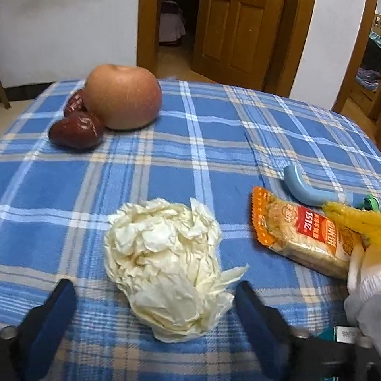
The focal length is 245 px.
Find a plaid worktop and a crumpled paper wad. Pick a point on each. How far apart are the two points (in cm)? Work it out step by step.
Plaid worktop: at (167, 146), depth ≈ 21.3 cm
Crumpled paper wad: at (171, 265), depth ≈ 9.8 cm
Gap in the image plane ≈ 8.4 cm
Depth gap = 21.3 - 9.8 = 11.5 cm
Total distance = sqrt(gap in the image plane^2 + depth gap^2) = sqrt(8.4^2 + 11.5^2) = 14.2 cm
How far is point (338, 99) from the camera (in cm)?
115.9
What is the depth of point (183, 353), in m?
0.110
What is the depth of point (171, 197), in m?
0.176
